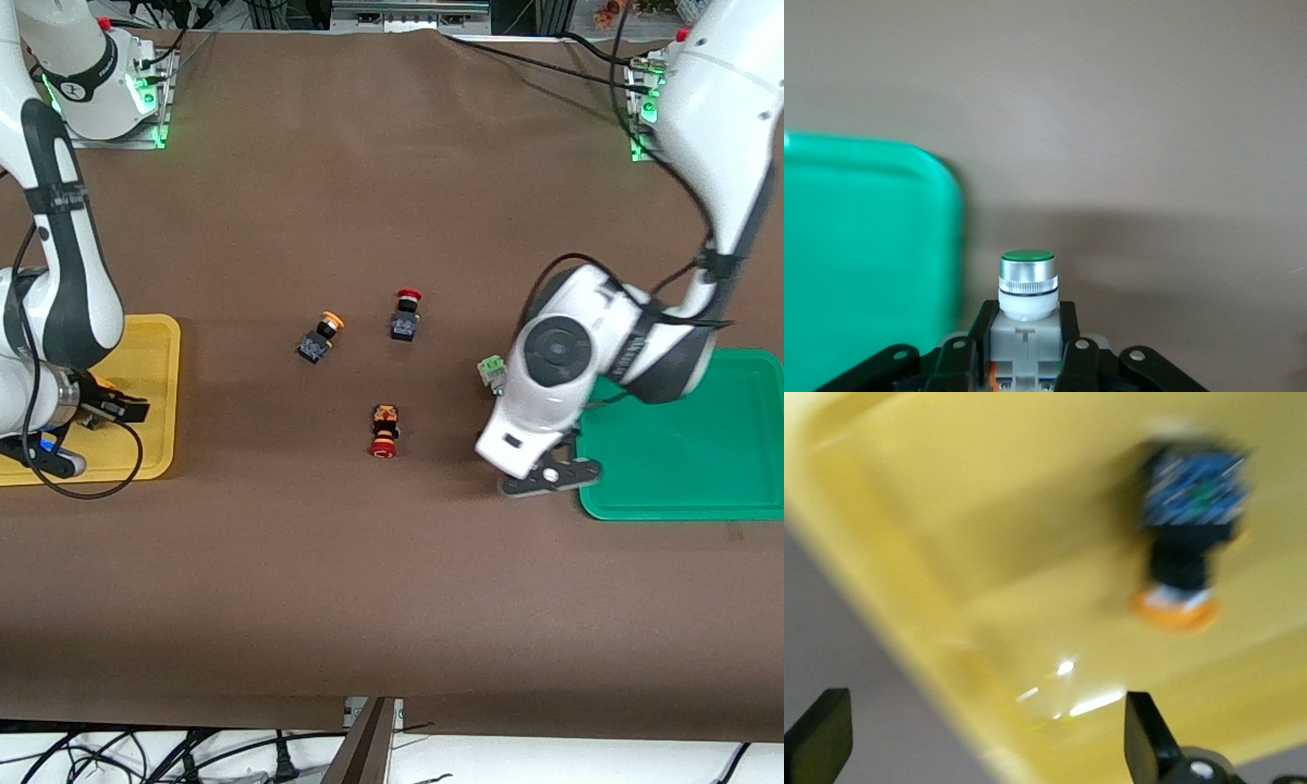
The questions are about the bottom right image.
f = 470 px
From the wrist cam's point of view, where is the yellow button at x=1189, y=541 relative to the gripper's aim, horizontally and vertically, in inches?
3.1 inches right; 2.0 inches up.
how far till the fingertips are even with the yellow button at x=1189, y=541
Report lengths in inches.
Approximately 1.5 inches.
